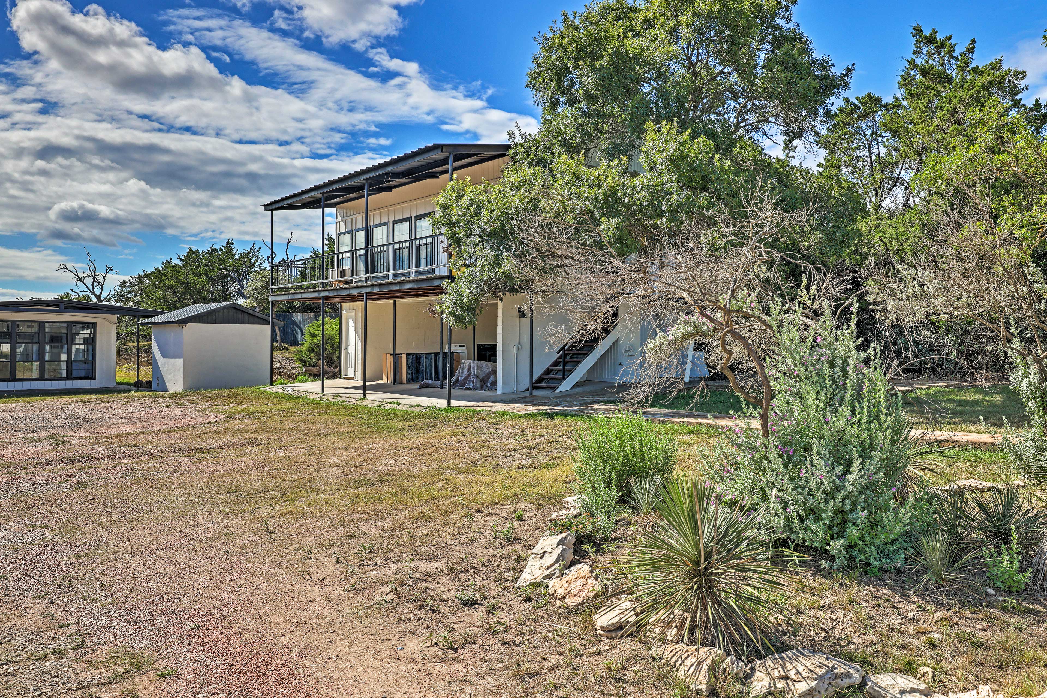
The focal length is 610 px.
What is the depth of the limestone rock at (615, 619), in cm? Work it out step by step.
Endpoints: (592, 617), (636, 617)
Physical size ~ 25.3 cm
Size in the image = 636 - 592 = 44 px
Distance from the camera = focal length * physical size / size in the image = 610 * 25.3 / 44 = 350.8 cm
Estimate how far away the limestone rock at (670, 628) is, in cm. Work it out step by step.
Endpoints: (646, 626), (687, 626)
Physical size ~ 22.4 cm
Size in the image = 687 - 646 = 41 px
Distance from the camera = focal length * physical size / size in the image = 610 * 22.4 / 41 = 333.3 cm
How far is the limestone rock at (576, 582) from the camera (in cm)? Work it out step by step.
Endpoints: (549, 594), (591, 567)
Physical size ~ 32.3 cm
Size in the image = sqrt((591 - 549)**2 + (594 - 567)**2) = 50 px
Distance from the camera = focal length * physical size / size in the image = 610 * 32.3 / 50 = 394.1 cm
